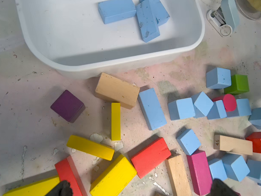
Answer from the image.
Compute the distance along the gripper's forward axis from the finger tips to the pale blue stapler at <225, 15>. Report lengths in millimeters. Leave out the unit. 269
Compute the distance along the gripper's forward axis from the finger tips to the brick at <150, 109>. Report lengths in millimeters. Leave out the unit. 136
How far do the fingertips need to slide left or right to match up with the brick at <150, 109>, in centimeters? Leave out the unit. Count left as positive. -1.7
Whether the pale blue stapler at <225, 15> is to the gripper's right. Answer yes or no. yes
